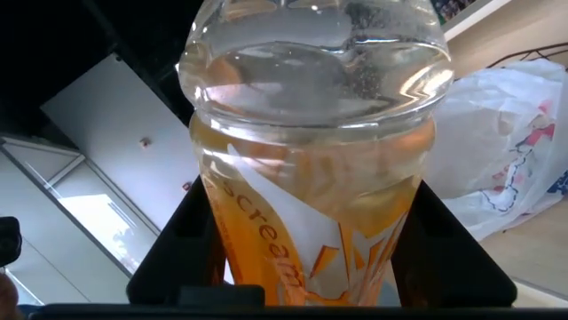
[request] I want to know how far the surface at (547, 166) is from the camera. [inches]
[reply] 11.5 in
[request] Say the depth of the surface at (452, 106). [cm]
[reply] 49.4 cm
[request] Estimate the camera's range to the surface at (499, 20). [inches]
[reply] 25.0 in
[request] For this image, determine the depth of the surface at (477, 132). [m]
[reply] 0.512 m
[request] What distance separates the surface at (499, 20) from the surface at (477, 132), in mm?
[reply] 315 mm
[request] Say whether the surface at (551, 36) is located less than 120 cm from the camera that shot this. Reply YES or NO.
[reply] YES
